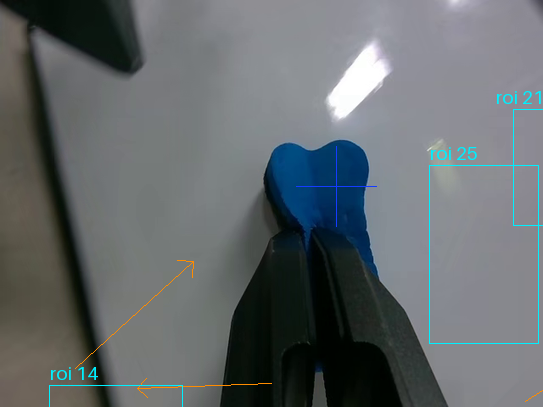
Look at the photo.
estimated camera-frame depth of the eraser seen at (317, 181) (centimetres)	11
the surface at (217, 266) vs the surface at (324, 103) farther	surface at (324, 103)
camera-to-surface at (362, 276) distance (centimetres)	7
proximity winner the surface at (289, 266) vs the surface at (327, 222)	surface at (289, 266)
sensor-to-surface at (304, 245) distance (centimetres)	10
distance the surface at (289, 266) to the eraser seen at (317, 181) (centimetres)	5
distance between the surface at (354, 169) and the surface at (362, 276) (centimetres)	5
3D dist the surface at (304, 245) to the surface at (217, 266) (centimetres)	4
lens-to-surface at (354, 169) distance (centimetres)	11
